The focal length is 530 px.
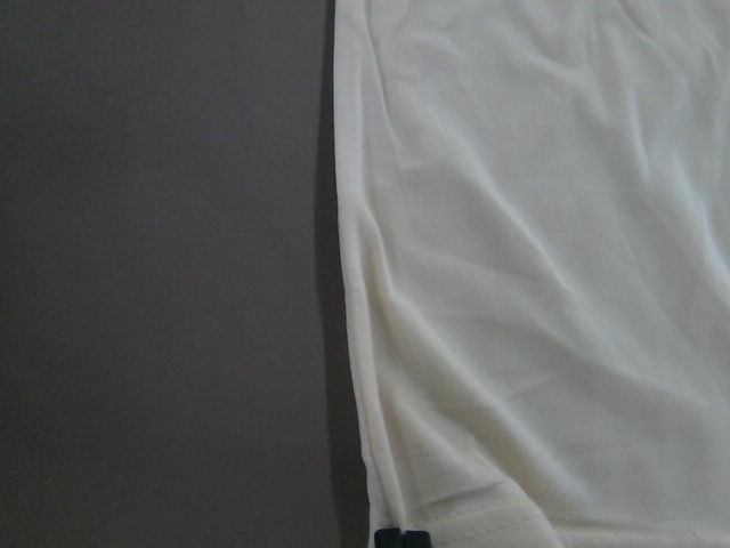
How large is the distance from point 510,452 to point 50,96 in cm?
18.5

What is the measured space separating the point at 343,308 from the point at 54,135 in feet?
0.342

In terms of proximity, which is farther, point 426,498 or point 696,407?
point 696,407

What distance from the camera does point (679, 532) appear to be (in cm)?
18.4

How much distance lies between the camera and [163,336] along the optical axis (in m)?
0.162

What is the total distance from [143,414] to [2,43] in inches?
4.83

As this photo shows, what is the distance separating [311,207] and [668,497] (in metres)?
0.160

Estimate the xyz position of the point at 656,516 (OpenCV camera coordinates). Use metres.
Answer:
(0.101, 0.083, 0.183)

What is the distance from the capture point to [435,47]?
188mm

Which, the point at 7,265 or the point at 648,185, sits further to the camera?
the point at 648,185

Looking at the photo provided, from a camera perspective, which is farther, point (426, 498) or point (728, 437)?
point (728, 437)

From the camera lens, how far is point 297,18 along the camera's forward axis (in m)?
0.180

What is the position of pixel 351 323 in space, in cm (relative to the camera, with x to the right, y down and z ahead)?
(-0.4, 1.5, 17.2)

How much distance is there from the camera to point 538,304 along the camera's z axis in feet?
0.603

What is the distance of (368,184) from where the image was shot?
0.178m

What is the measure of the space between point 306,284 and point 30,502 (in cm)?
10.1

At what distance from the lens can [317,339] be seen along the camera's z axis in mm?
170

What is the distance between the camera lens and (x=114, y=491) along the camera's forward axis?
0.155 m

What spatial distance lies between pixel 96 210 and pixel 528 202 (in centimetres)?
14.3

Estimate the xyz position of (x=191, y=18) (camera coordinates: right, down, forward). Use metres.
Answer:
(-0.057, -0.085, 0.174)

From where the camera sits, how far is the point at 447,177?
0.183 meters
